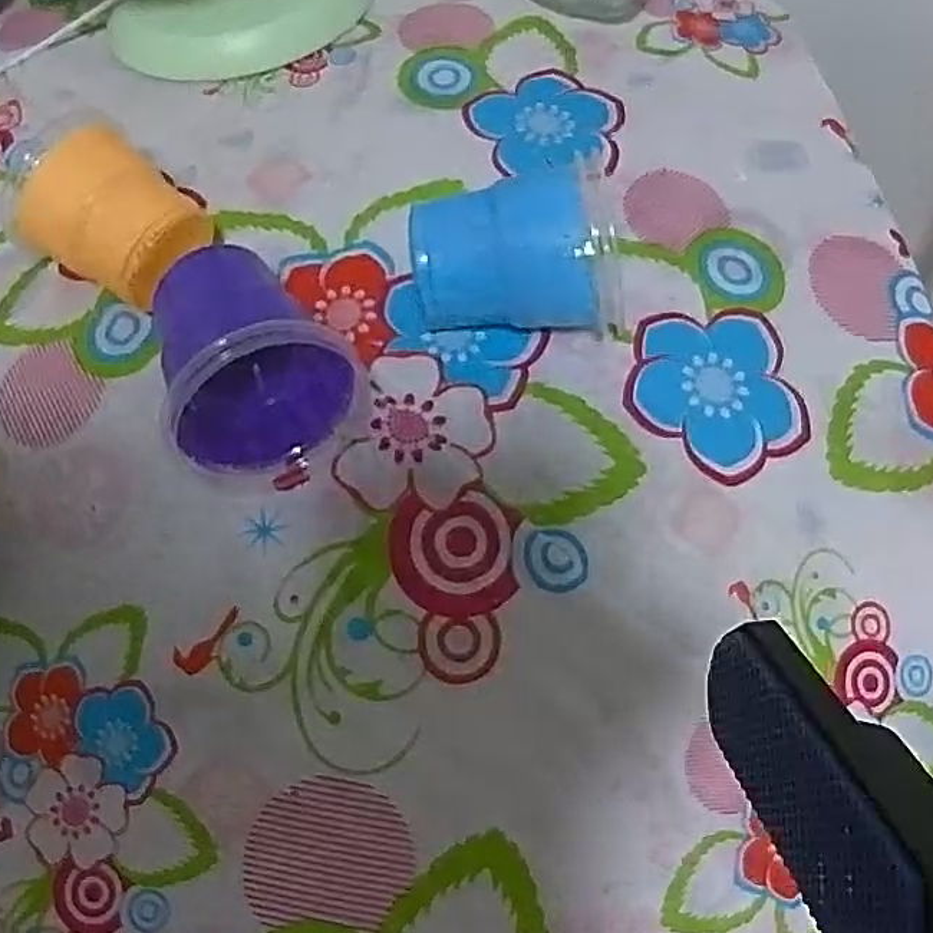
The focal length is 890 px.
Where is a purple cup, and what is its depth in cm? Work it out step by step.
Pixel: (272, 401)
Opposite edges: (156, 289), (313, 449)
Apparent size = √((313 − 156)² + (449 − 289)²) = 224 px
Real size ≈ 8.9 cm
Depth = focal length × real size ÷ apparent size = 890 × 8.9 ÷ 224 = 35.4 cm
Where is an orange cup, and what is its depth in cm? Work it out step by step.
Pixel: (104, 214)
Opposite edges: (64, 264), (153, 166)
Apparent size = √((153 − 64)² + (264 − 166)²) = 132 px
Real size ≈ 5.9 cm
Depth = focal length × real size ÷ apparent size = 890 × 5.9 ÷ 132 = 39.8 cm
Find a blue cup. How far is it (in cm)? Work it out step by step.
Pixel: (527, 253)
Opposite edges: (410, 263), (615, 247)
Apparent size = √((615 − 410)² + (263 − 247)²) = 206 px
Real size ≈ 8.0 cm
Depth = focal length × real size ÷ apparent size = 890 × 8.0 ÷ 206 = 34.6 cm
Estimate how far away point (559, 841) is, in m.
0.259
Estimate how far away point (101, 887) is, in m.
0.266
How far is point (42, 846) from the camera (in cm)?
27.6
